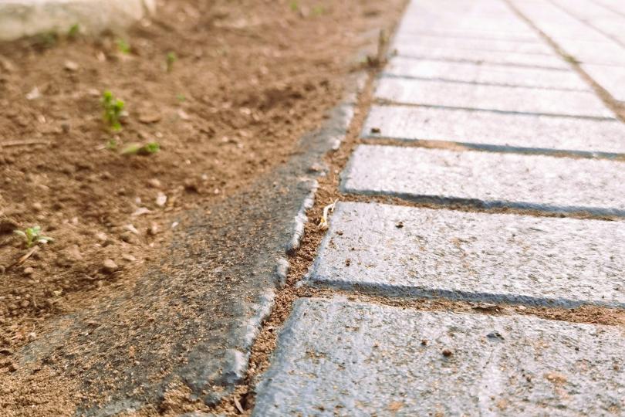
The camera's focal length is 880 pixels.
Which item takes up more length in the real world, the small green sprout at <33, 236> or the paving slab at <490, 98>?
Options: the paving slab | the small green sprout
the paving slab
Work out how long the green plant at <112, 110> is.
Options: 1.8 centimetres | 3.3 centimetres | 6.0 centimetres
3.3 centimetres
Between the paving slab at <490, 98> and the small green sprout at <33, 236>, what's the distance?
Options: 41.1 centimetres | 23.9 centimetres
41.1 centimetres
